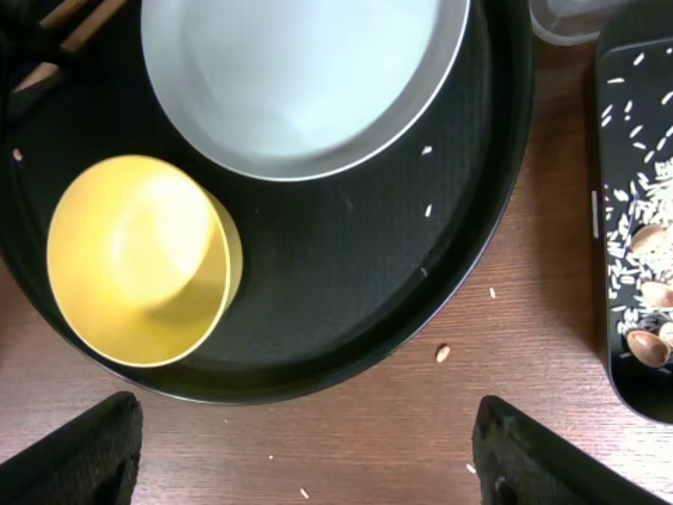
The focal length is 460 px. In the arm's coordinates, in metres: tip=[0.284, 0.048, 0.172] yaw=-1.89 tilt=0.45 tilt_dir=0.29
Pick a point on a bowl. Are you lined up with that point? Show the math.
Bowl: at (145, 254)
Where the gripper would land: (386, 292)
Error right in the image ≈ -0.159 m
Error up in the image ≈ 0.018 m
Image right, in the arm's axes = (cos(yaw), sin(yaw)) = (cos(-1.89), sin(-1.89)) = (-0.314, -0.949)
Image up, in the arm's axes = (-sin(yaw), cos(yaw)) = (0.949, -0.314)
Move = error right × image right + error up × image up = -0.159 × (-0.314, -0.949) + 0.018 × (0.949, -0.314) = (0.067, 0.145) m
New position = tip + move = (0.284, 0.048) + (0.067, 0.145) = (0.351, 0.193) m
Length of the move = √(0.067² + 0.145²) = 0.160 m
Lined up (within 0.02 m)? 0.160 ≥ 0.02, so no
